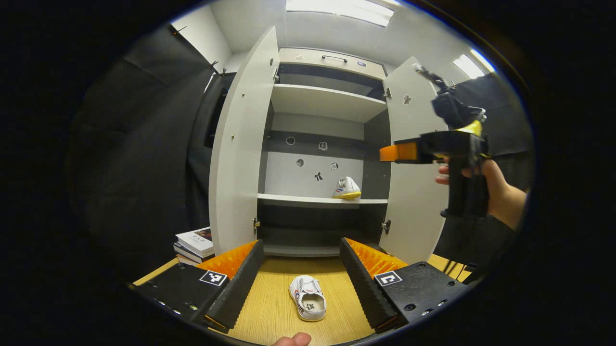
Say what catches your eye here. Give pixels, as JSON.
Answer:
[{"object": "wooden table", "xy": [274, 307]}]

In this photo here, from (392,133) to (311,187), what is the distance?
0.448 metres

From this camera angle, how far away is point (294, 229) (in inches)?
24.98

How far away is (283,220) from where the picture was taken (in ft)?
2.224

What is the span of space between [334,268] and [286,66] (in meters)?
0.973

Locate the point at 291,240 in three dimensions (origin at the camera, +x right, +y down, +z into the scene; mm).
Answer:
(-58, 280, 522)

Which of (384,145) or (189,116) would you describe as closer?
(384,145)

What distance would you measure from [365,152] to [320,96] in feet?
1.225

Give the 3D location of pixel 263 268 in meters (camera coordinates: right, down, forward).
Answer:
(-0.164, 0.399, 0.456)

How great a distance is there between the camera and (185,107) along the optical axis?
694mm

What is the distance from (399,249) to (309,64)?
2.801ft

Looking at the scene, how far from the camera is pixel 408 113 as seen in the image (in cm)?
37.5

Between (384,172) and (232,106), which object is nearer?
(232,106)

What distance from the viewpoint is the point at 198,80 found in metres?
0.723

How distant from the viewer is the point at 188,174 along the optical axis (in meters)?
0.798

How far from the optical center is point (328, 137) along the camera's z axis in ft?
2.350

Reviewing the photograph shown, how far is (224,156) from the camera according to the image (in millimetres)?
211

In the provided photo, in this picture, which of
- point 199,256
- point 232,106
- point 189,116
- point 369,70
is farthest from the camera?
point 189,116
